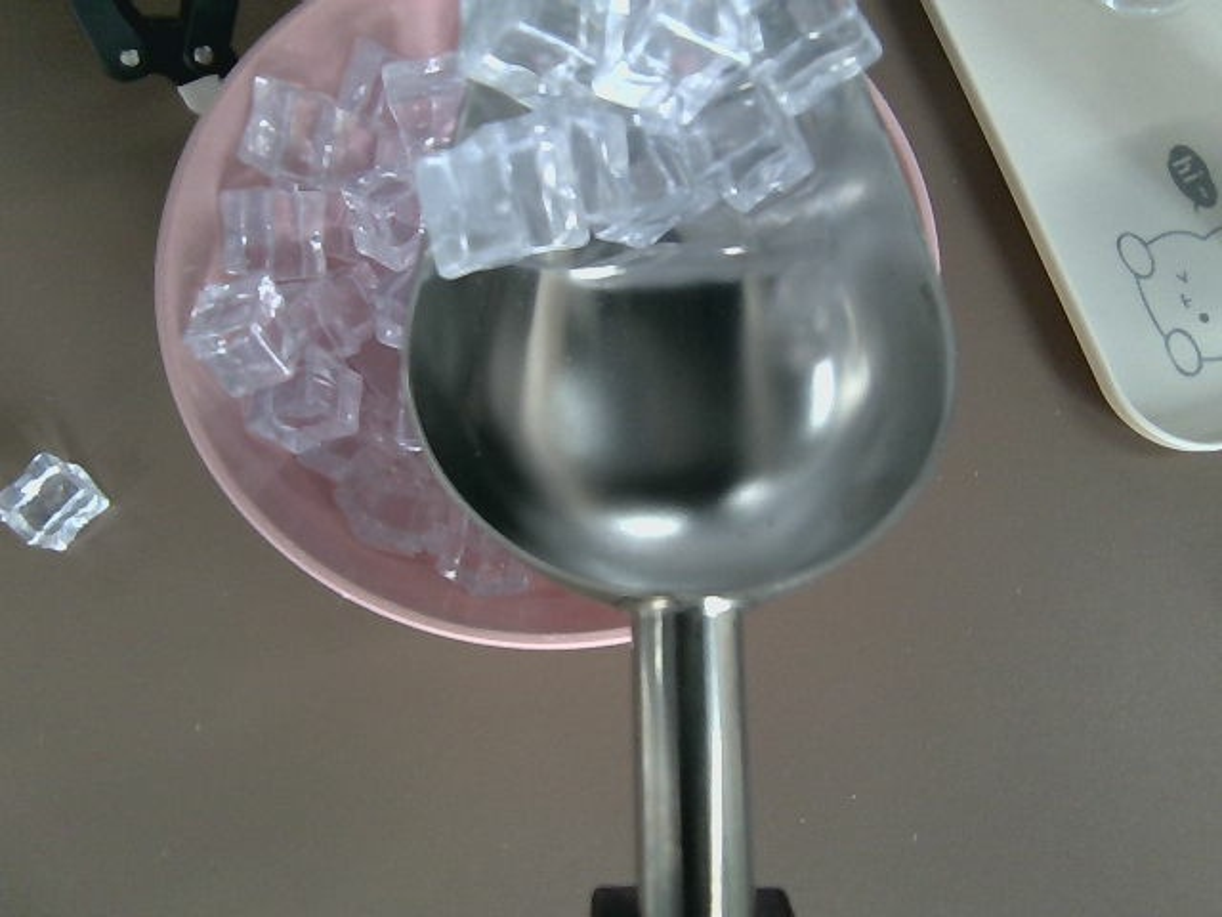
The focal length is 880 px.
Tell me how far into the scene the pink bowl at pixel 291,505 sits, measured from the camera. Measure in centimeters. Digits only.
23.3
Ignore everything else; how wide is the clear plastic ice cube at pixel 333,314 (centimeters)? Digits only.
2.6
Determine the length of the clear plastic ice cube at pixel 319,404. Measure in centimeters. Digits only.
3.0
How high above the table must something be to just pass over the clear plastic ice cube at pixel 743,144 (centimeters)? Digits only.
17.6
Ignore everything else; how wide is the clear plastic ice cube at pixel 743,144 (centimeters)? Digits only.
1.9
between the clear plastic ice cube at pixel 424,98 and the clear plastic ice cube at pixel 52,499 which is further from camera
clear plastic ice cube at pixel 52,499
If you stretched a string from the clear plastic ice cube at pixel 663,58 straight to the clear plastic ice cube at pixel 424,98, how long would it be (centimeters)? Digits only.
12.9
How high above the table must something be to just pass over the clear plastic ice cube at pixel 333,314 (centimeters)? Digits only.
6.6
